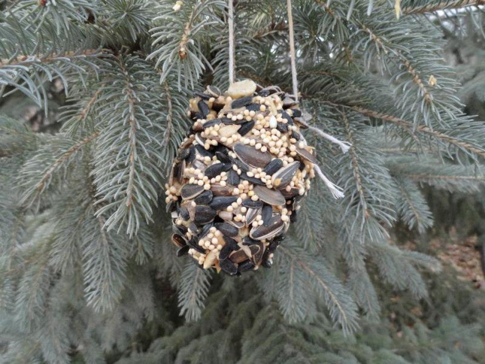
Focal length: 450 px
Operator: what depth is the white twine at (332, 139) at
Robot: The depth is 18.2 cm.
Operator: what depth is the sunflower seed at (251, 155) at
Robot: The depth is 17.2 cm.
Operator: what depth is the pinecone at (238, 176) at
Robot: The depth is 17.4 cm.
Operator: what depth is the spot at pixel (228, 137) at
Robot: The depth is 17.5 cm.
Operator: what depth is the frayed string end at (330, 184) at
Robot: The depth is 18.0 cm.
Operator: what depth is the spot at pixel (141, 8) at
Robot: The depth is 20.4 cm.
